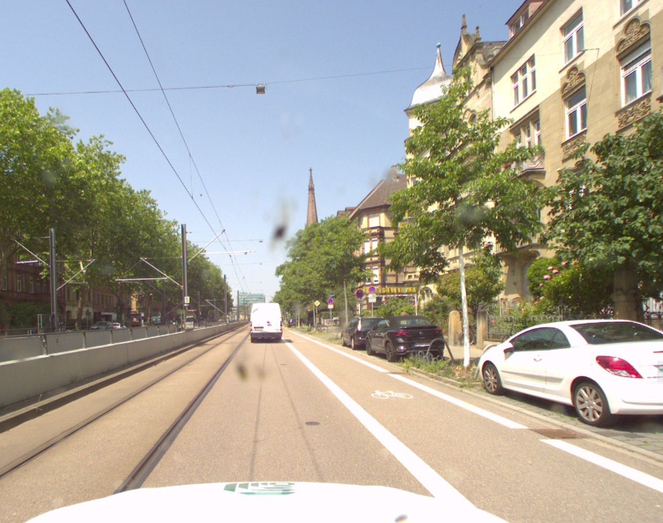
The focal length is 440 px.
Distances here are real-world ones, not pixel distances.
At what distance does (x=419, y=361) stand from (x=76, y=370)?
9031 millimetres

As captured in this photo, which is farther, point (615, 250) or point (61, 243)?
point (61, 243)

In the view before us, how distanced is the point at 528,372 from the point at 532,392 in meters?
0.32

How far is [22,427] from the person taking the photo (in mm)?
5487

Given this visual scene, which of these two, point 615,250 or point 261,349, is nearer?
point 615,250

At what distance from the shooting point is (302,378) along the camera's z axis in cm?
1091

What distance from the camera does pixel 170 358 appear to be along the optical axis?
16.6 m

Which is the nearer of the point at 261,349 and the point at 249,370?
the point at 249,370

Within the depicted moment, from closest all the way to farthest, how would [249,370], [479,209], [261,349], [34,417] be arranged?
[34,417] → [479,209] → [249,370] → [261,349]

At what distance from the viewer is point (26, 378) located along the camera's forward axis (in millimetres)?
6863

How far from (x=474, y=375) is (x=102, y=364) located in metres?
9.29

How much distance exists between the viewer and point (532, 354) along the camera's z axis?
776 centimetres

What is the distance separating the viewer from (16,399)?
6.51m

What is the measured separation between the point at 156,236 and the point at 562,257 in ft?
189

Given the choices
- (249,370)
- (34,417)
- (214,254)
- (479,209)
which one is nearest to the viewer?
(34,417)

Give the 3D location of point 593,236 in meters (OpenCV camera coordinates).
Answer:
(6.55, -0.52, 12.88)

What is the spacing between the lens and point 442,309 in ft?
75.6

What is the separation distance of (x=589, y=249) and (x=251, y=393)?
26.5 ft

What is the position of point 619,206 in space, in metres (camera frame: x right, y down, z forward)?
(6.05, -1.09, 11.00)

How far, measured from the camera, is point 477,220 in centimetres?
1200

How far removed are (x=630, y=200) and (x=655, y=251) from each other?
130 centimetres

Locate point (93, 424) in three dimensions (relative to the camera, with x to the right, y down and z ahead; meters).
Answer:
(-3.56, 2.37, 5.78)

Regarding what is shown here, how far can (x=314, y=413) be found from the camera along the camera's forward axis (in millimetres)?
6972
